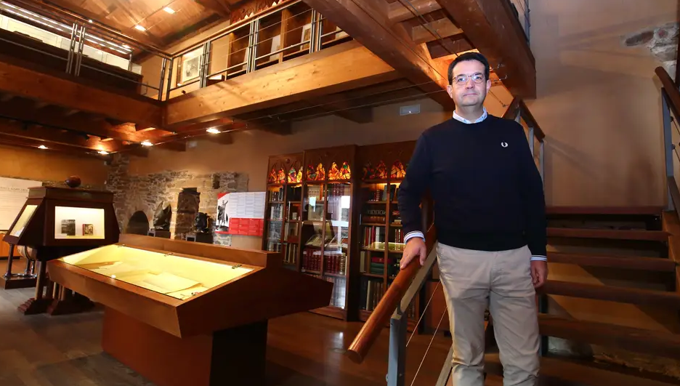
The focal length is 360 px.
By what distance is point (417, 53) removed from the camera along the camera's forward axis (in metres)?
3.30

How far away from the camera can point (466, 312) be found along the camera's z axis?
1.44m

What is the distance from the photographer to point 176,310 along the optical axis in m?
1.78

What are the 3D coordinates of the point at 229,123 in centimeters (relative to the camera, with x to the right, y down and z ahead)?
(-189, -120, 612)

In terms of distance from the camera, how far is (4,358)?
2.99 m

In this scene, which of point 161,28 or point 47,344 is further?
point 161,28

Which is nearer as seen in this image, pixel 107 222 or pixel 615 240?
pixel 615 240

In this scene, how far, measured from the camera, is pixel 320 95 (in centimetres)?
415

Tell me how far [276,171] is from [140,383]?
382 cm

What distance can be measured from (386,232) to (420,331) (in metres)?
1.26

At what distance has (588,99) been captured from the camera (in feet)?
12.8

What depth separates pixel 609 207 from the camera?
3050 millimetres

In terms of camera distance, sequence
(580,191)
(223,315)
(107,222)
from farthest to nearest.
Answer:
1. (107,222)
2. (580,191)
3. (223,315)

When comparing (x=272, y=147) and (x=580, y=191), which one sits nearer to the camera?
(x=580, y=191)

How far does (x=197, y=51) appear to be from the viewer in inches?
319

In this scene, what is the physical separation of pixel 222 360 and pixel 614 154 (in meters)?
4.11

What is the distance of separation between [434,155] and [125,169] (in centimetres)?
1071

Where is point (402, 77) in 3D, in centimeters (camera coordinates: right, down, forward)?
(61, -114, 355)

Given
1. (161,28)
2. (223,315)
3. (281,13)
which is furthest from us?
(161,28)

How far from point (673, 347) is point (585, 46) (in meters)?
3.40

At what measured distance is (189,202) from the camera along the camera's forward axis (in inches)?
317

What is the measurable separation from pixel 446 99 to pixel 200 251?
336 centimetres

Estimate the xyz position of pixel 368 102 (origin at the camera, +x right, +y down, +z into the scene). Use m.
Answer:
(0.41, -1.30, 5.16)
